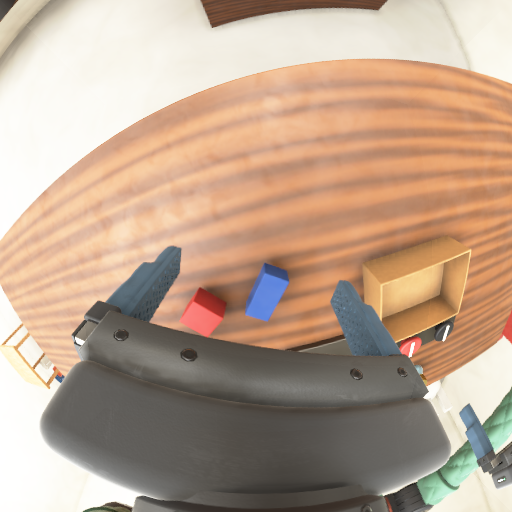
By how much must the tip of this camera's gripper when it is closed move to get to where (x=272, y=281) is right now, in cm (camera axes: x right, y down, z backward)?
(1.5, 1.3, -9.1)

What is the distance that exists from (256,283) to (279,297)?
0.106ft

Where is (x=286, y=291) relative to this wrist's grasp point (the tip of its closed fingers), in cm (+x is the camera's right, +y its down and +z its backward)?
(3.6, 3.1, -12.9)

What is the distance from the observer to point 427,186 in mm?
218

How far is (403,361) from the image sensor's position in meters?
0.065

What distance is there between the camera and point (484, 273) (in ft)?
0.880

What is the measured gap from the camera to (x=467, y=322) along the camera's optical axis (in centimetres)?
31.7

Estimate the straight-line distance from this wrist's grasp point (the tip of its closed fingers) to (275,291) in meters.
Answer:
0.101

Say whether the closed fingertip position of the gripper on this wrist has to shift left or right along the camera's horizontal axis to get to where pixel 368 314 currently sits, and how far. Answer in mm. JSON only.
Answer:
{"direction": "right", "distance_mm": 61}

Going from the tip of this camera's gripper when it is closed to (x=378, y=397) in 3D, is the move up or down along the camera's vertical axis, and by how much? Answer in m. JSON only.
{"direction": "down", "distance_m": 0.027}

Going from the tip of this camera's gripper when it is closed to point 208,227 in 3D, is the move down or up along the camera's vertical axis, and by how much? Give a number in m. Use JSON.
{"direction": "up", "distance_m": 0.047}

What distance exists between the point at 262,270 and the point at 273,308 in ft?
0.154

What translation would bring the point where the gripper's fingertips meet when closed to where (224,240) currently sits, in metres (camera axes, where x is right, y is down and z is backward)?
(-0.039, -0.032, -0.102)

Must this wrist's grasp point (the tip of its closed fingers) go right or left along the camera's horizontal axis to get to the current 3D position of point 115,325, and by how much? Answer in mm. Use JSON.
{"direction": "left", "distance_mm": 45}

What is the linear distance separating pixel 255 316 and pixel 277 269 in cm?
6.3

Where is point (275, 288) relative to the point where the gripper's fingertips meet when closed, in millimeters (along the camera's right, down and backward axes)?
(19, 22, -94)

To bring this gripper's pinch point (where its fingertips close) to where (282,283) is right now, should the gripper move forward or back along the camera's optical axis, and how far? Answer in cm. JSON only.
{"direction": "forward", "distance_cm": 9.2}

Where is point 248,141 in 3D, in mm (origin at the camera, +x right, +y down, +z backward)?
(-8, -118, -210)

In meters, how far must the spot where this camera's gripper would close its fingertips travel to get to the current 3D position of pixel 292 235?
0.112

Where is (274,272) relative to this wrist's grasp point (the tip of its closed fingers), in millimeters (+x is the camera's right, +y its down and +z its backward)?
(18, 4, -97)
